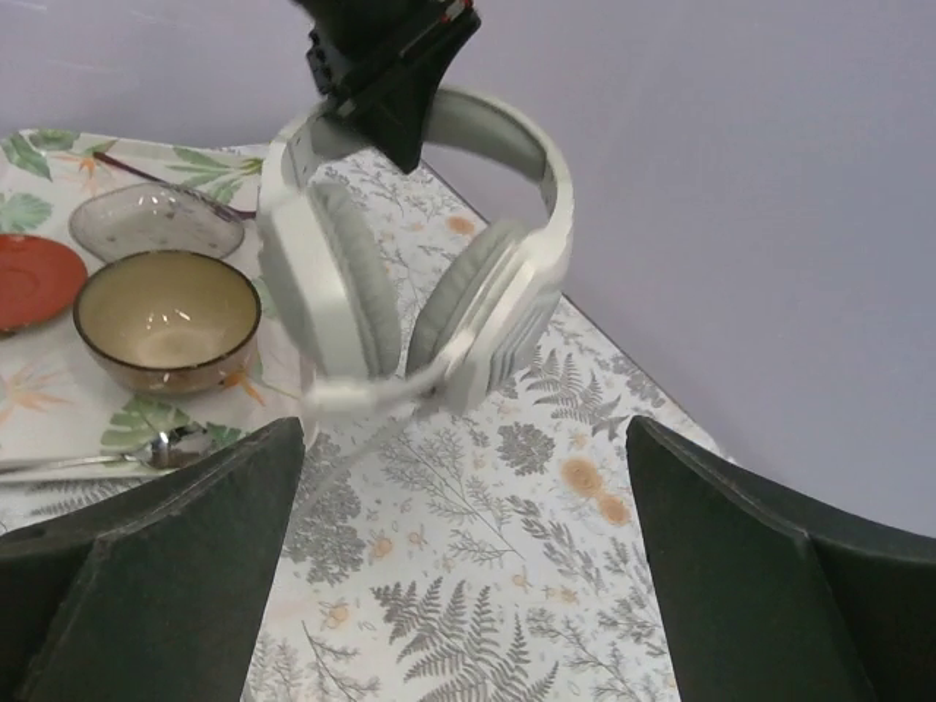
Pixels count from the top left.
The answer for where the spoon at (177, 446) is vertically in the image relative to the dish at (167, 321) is down.
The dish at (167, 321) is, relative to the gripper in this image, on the left.
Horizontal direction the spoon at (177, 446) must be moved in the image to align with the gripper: right.
